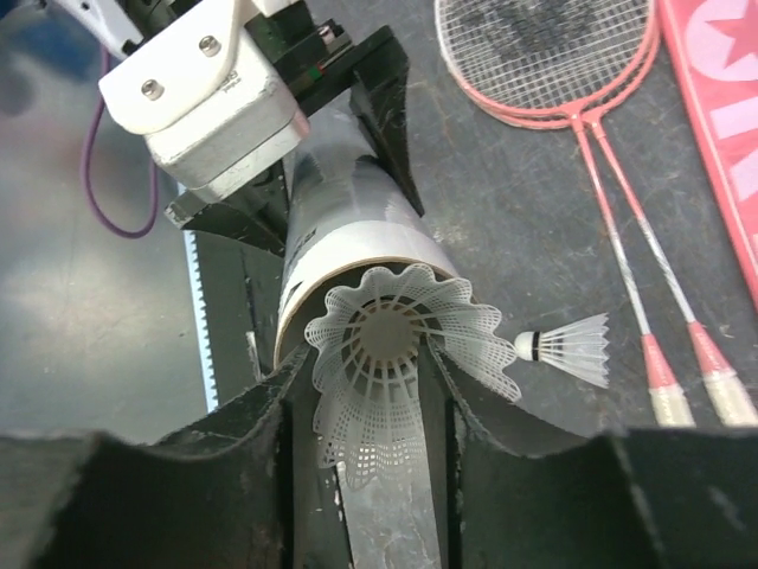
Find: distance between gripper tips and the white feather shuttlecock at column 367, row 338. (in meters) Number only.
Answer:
0.004
